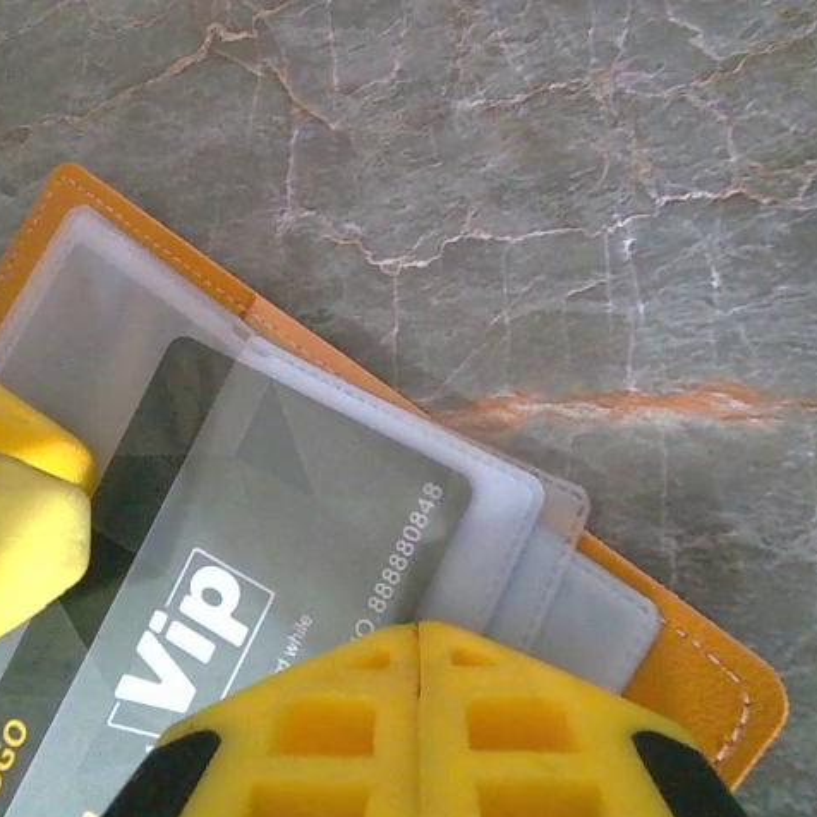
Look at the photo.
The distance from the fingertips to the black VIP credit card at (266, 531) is 3.0cm.
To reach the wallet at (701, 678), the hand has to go right.
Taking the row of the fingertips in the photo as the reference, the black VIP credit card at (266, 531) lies above it.
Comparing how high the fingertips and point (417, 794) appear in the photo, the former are higher.
